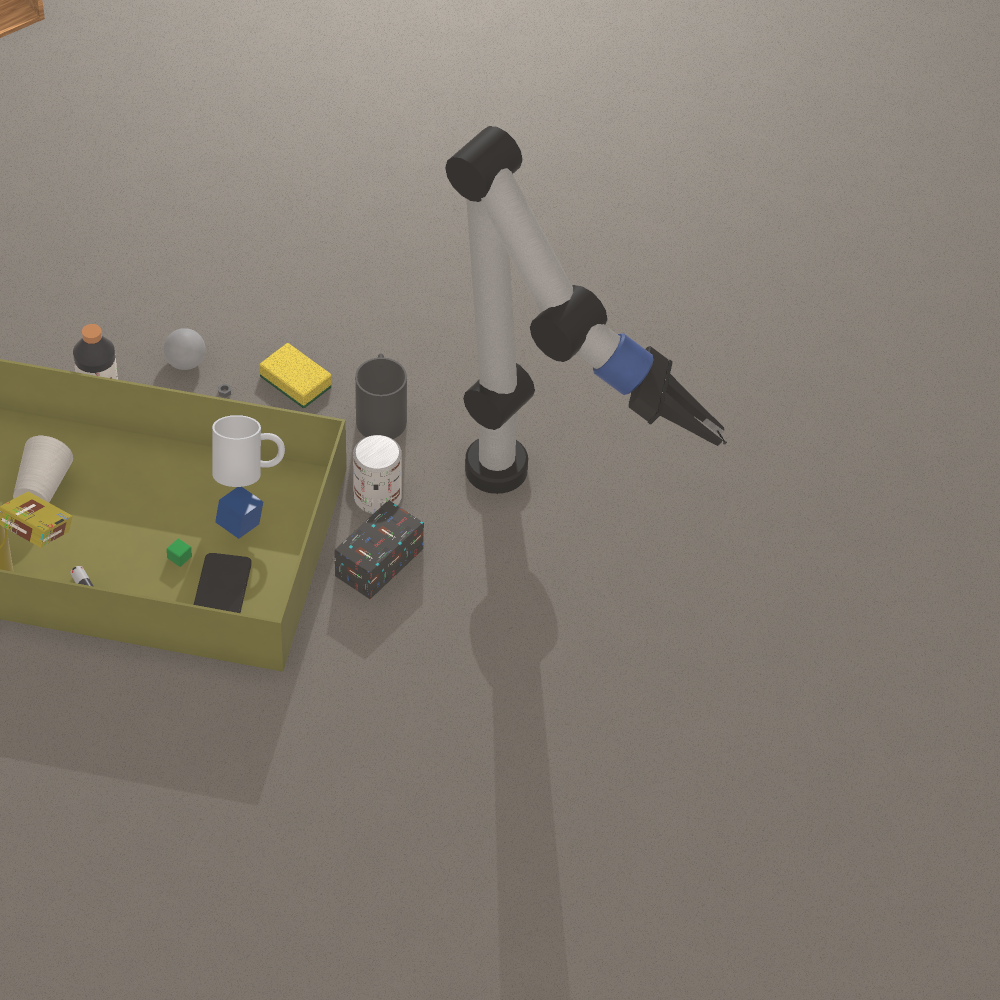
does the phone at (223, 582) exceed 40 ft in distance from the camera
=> No.
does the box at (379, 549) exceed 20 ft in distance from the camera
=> No.
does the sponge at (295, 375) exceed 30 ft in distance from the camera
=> No.
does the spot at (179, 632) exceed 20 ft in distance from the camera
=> No.
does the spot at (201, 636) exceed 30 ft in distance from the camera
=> No.
